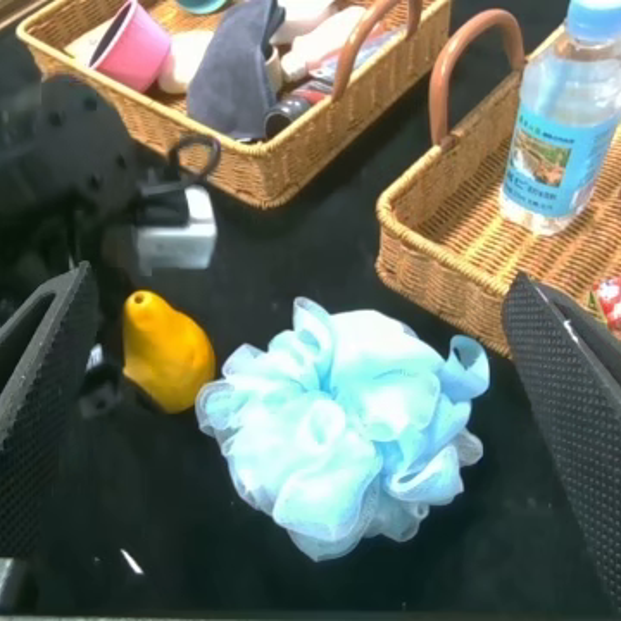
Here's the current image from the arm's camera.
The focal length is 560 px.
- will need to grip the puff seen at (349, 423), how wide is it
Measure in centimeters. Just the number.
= 12.4
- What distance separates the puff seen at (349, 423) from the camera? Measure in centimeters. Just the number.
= 28.3
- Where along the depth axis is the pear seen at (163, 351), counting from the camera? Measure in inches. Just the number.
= 14.4
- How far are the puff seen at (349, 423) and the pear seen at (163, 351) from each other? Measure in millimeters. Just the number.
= 140
